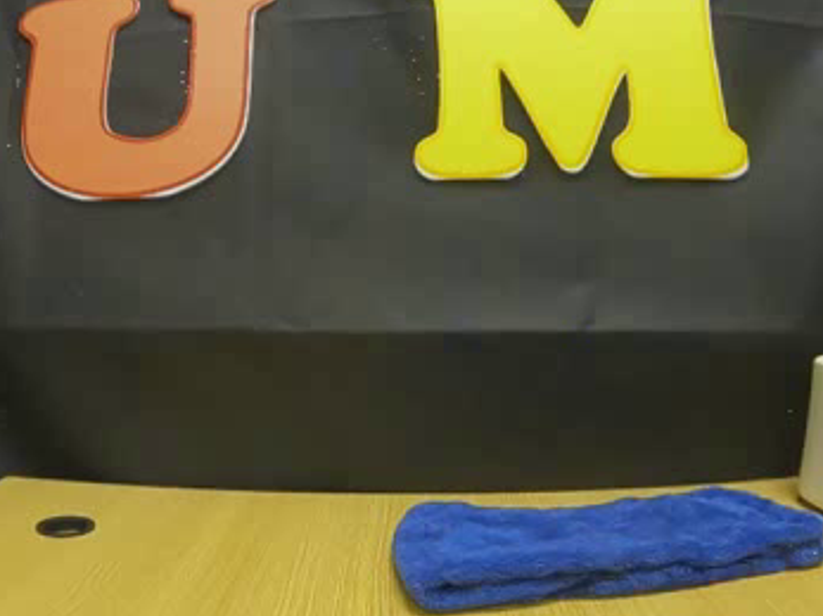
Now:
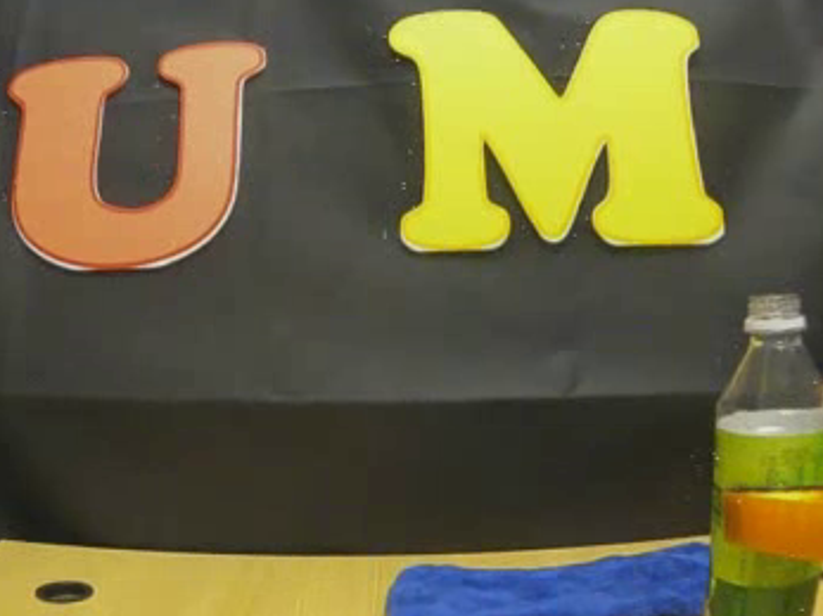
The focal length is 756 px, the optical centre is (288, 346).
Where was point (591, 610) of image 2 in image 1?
[604, 551]
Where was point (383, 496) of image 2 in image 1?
[395, 426]
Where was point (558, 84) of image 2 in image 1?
[576, 14]
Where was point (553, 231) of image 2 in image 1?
[572, 160]
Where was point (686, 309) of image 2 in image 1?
[709, 243]
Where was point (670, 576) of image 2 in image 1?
[688, 520]
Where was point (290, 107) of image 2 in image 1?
[302, 37]
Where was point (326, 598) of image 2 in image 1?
[331, 534]
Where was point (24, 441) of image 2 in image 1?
[33, 371]
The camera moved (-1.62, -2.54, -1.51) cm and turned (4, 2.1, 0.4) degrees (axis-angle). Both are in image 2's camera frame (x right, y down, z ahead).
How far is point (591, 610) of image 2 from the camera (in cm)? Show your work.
Same point in image 1: (604, 551)
Lens distortion: too large to triangulate
Depth ~ 47.4 cm
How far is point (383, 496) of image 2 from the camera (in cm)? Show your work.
Same point in image 1: (395, 426)
Lens distortion: too large to triangulate
Depth ~ 73.2 cm
